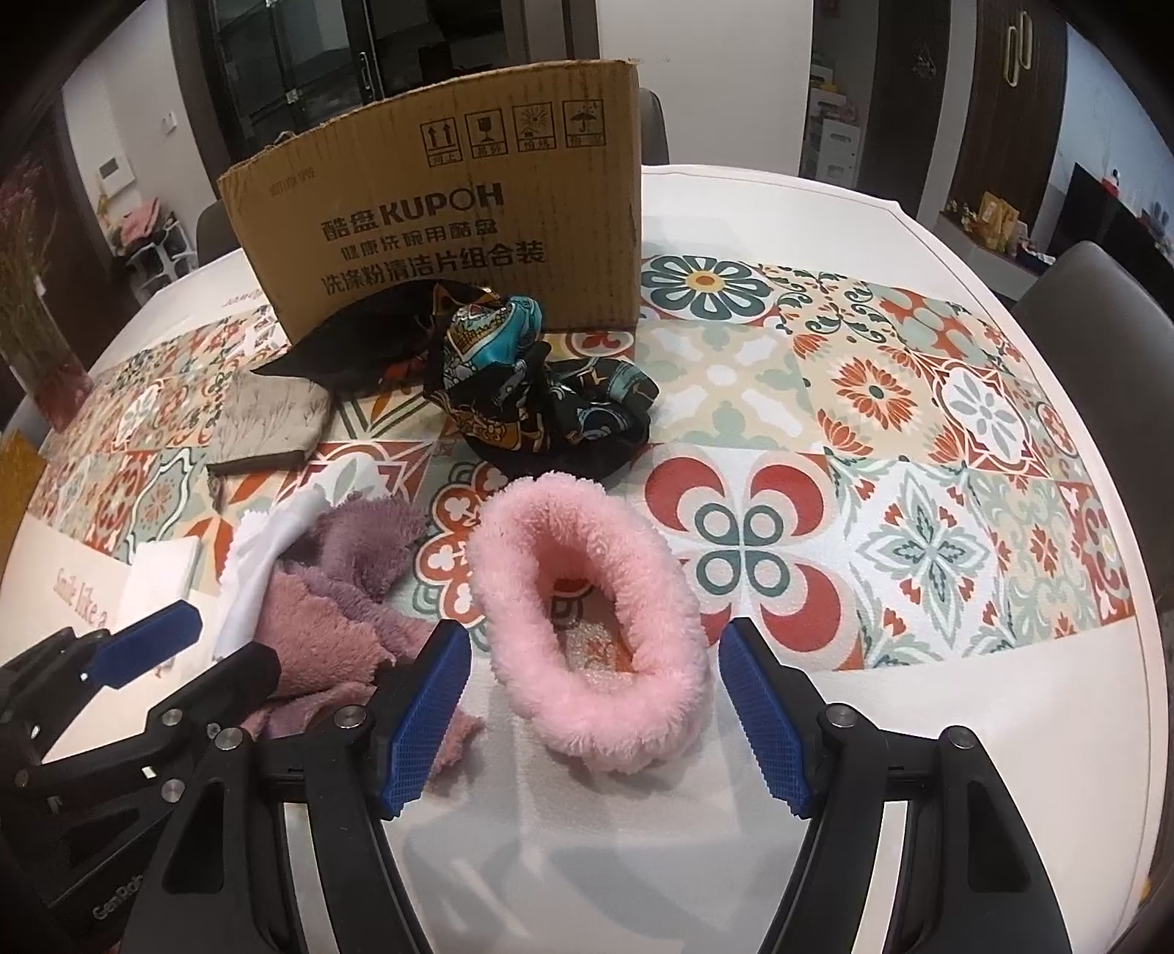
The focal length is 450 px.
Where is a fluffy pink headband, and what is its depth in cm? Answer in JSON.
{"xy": [552, 528], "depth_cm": 12.1}
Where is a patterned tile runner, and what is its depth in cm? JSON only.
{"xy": [858, 472], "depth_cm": 18.0}
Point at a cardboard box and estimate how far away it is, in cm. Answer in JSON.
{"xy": [503, 180], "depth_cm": 16.2}
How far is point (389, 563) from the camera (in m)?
0.157
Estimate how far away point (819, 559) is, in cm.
16.0
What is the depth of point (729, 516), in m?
0.173
